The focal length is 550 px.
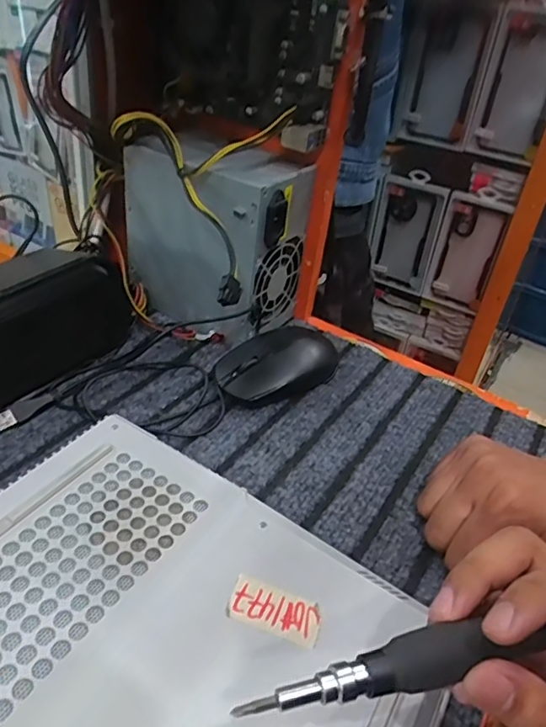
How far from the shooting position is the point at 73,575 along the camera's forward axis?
0.275m

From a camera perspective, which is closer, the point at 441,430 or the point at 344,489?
the point at 344,489

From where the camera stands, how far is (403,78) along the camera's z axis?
0.843 m

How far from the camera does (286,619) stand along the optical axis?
0.272m

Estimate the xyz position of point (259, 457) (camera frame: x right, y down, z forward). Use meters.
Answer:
(-0.010, 0.067, 0.392)

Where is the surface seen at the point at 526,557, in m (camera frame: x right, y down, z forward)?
(0.108, 0.082, 0.234)

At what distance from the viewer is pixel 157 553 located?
11.48 inches

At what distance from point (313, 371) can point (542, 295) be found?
1857mm

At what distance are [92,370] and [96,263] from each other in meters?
0.085

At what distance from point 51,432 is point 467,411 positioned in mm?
327

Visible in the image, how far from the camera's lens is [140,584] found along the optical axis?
0.907 feet

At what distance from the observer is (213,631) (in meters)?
0.262

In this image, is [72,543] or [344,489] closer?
[72,543]

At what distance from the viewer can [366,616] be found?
0.281 metres

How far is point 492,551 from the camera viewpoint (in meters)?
0.234

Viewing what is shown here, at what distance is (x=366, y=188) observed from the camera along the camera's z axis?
0.740 metres

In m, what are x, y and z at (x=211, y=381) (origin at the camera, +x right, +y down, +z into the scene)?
(-0.048, 0.014, 0.434)

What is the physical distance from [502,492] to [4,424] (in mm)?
327

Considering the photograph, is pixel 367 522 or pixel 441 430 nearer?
pixel 367 522

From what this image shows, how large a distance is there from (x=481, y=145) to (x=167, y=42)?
533mm

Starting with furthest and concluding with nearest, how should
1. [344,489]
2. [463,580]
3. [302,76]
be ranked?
[302,76] → [344,489] → [463,580]

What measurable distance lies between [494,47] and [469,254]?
29.6 centimetres

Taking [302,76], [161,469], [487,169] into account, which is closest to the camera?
[161,469]
